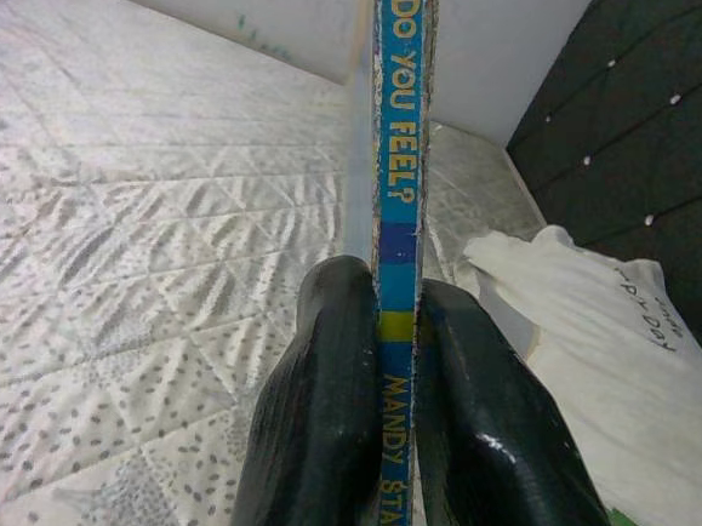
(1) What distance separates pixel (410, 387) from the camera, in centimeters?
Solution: 8.3 cm
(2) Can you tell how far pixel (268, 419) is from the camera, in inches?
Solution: 2.6 in
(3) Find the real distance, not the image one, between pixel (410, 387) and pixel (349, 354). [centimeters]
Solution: 2.1 cm
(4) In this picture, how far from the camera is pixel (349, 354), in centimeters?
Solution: 6.7 cm
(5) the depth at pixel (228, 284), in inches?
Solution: 23.8 in
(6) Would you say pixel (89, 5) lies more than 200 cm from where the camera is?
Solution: No
